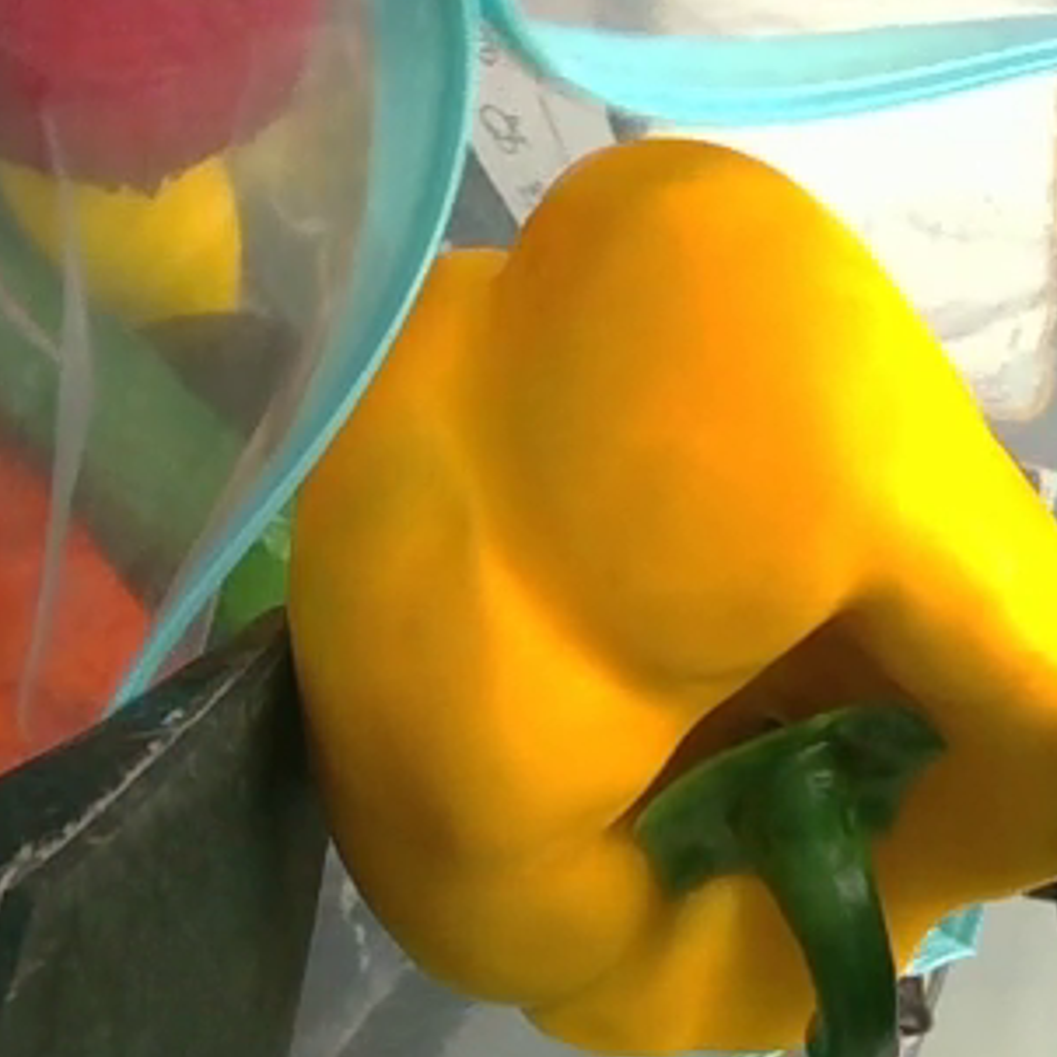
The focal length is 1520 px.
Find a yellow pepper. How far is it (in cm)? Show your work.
Location: (712, 663)
Endpoints: (357, 876), (992, 441)
Apparent size = sqrt((992 - 357)^2 + (876 - 441)^2) = 770 px
True size: about 6.1 cm
Distance from the camera = focal length * true size / apparent size = 1520 * 6.1 / 770 = 12.0 cm
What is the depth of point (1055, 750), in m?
0.120
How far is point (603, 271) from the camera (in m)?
0.115
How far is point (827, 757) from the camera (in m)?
0.124
